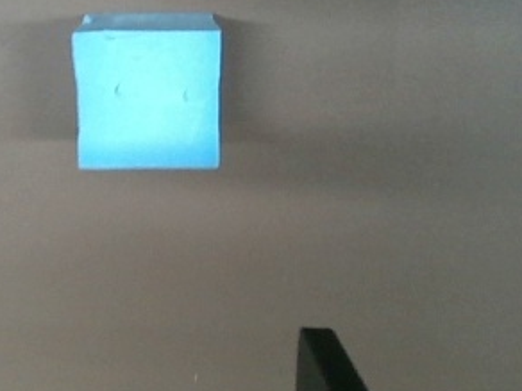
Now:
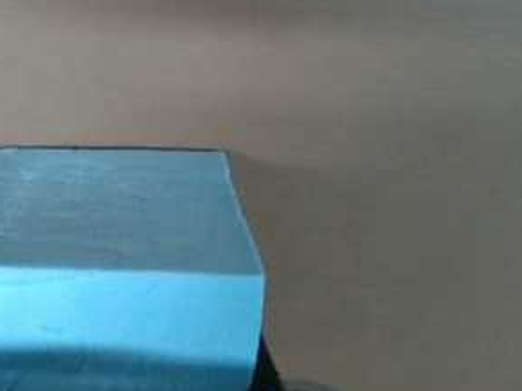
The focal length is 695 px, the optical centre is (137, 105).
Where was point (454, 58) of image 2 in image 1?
out of view
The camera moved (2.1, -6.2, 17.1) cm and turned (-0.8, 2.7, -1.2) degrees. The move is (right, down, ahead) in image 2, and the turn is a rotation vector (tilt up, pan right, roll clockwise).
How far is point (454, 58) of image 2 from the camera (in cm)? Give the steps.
In image 1: out of view, so can't triangulate
Depth: about 16.0 cm
